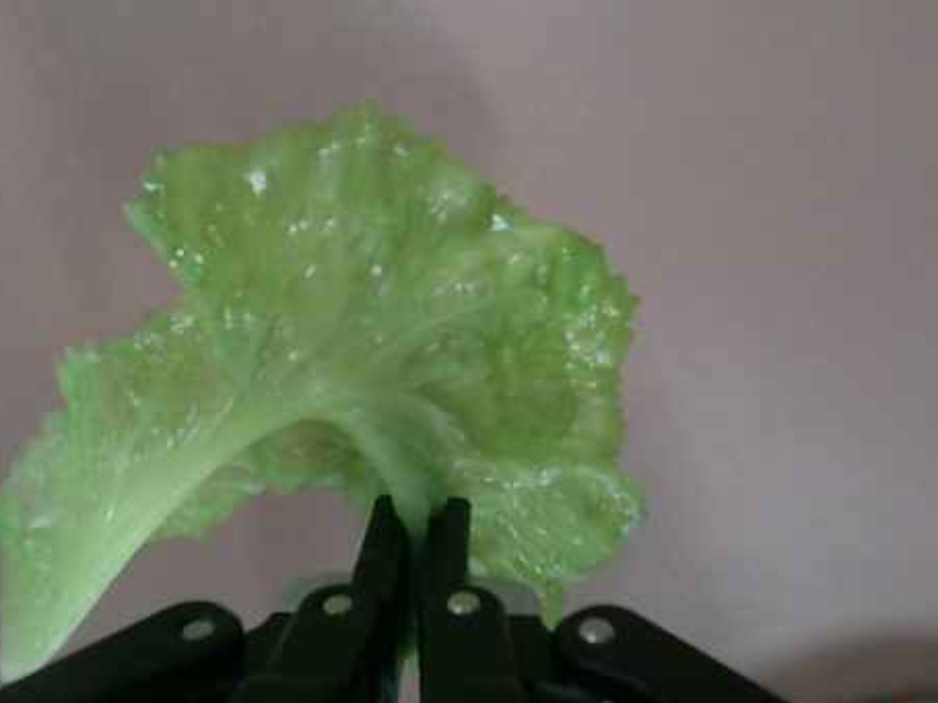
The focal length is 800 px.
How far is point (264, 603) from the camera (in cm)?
30.9
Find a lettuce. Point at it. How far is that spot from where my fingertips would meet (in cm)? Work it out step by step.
Where the fingertips would meet: pixel (420, 574), depth ≈ 16.4 cm
Lettuce: pixel (378, 330), depth ≈ 15.1 cm
Forward = object depth - fingertip depth = 15.1 - 16.4 = -1.3 cm
Right of the fingertips ≈ -0.7 cm
Down from the fingertips ≈ -5.1 cm
Straight-line distance = √(forward² + right² + down²) = √((-1.3)² + (-0.7)² + (-5.1)²) = 5.3 cm
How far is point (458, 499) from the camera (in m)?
0.158
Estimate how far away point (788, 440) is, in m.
0.289
